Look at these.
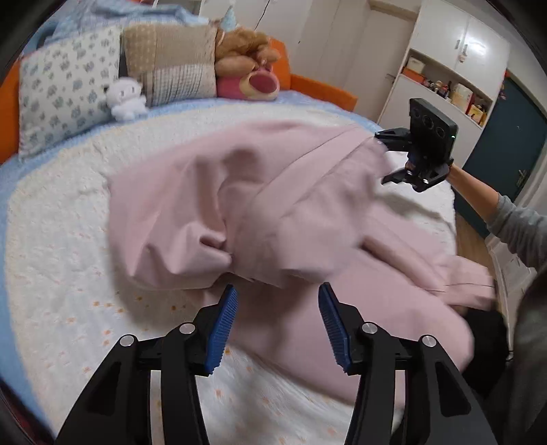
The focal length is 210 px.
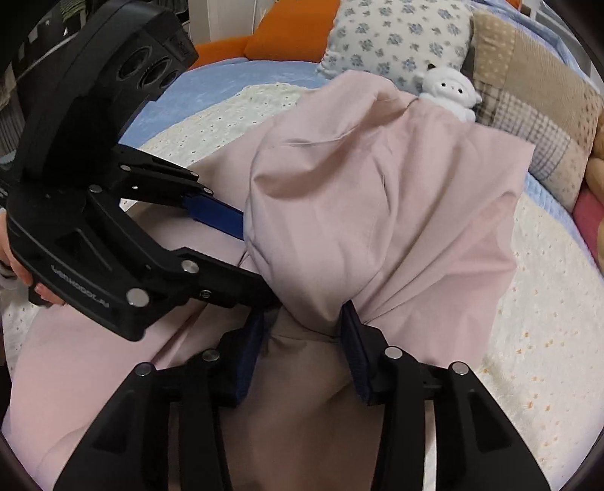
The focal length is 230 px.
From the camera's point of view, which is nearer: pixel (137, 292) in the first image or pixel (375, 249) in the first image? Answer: Pixel (137, 292) in the first image is closer.
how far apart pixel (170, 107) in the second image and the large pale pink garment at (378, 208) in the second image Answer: Straight line: 56 centimetres.
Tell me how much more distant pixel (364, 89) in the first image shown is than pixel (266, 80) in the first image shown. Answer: Roughly 125 centimetres farther from the camera.
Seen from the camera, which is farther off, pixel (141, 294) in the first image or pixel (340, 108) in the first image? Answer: Pixel (340, 108) in the first image.
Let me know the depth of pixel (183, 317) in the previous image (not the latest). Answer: Its depth is about 17 centimetres.
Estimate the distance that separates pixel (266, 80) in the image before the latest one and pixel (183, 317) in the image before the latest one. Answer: Around 99 centimetres.
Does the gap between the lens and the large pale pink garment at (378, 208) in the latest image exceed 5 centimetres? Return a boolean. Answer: true
